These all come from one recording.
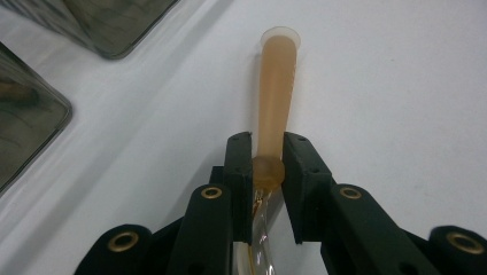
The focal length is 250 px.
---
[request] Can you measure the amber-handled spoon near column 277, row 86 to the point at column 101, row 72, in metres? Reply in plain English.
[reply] As the crow flies, the amber-handled spoon near column 277, row 86 to the point at column 101, row 72 is 0.098 metres.
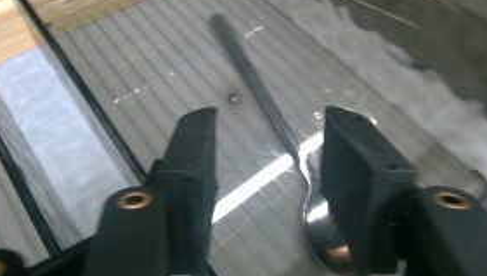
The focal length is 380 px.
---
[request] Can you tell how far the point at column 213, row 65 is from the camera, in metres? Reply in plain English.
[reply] From the look of it, the point at column 213, row 65 is 0.237 metres from the camera.
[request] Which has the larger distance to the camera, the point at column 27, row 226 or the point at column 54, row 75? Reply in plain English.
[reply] For the point at column 27, row 226 versus the point at column 54, row 75, the deeper object is the point at column 54, row 75.
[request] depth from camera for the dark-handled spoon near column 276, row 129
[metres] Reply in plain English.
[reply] The camera sees the dark-handled spoon near column 276, row 129 at a depth of 0.214 metres.
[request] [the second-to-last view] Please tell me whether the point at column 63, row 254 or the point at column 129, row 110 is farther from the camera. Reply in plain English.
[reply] In terms of distance to the camera, between the point at column 63, row 254 and the point at column 129, row 110 the larger belongs to the point at column 129, row 110.
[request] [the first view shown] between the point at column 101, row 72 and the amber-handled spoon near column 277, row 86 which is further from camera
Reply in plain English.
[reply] When the point at column 101, row 72 and the amber-handled spoon near column 277, row 86 are compared by camera distance, the farther is the point at column 101, row 72.
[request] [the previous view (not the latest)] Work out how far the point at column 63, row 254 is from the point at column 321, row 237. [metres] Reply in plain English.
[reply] The actual distance between the point at column 63, row 254 and the point at column 321, row 237 is close to 0.102 metres.
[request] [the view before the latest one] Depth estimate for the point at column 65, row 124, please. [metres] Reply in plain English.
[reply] The range from the camera to the point at column 65, row 124 is 0.122 metres.
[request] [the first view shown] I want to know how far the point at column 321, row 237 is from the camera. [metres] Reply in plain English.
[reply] The range from the camera to the point at column 321, row 237 is 0.073 metres.
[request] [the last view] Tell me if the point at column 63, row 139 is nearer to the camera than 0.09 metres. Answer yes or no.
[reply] no
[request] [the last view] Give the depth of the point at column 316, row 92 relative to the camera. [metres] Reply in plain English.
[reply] From the look of it, the point at column 316, row 92 is 0.228 metres from the camera.
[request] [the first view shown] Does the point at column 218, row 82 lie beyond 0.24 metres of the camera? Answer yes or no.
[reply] no
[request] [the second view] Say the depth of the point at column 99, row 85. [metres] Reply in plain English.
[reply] The point at column 99, row 85 has a depth from the camera of 0.225 metres.
